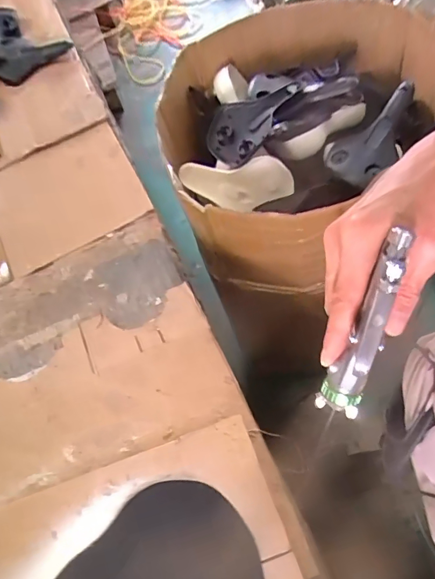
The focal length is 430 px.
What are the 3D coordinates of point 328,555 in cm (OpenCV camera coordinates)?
(37.7, 90.1, 124.5)

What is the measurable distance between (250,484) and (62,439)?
353 millimetres

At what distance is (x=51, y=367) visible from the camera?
2.829 feet

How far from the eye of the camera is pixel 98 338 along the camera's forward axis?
874mm

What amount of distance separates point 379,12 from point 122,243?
0.85 meters

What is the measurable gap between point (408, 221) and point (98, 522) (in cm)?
63.6

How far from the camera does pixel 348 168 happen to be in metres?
1.08

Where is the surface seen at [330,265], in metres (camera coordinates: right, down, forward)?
(0.084, -0.012, 0.326)

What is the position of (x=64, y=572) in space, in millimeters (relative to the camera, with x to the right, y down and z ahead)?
(-246, 448, 601)

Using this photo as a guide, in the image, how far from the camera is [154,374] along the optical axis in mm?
802

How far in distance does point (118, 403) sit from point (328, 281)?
56.6 centimetres

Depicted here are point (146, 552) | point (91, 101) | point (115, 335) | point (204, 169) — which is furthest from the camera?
point (91, 101)

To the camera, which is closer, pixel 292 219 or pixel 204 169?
pixel 292 219

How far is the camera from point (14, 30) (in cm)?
168.9

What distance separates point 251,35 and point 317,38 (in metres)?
0.17

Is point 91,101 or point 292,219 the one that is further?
point 91,101

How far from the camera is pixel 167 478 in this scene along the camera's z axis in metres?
0.67

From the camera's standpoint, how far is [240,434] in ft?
2.25

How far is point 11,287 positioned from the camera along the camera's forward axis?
1063 mm

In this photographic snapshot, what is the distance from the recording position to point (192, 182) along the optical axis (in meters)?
1.12

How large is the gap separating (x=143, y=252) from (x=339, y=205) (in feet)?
1.42

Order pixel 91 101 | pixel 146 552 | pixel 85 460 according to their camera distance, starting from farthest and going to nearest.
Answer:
pixel 91 101 > pixel 85 460 > pixel 146 552

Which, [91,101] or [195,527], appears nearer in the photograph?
[195,527]
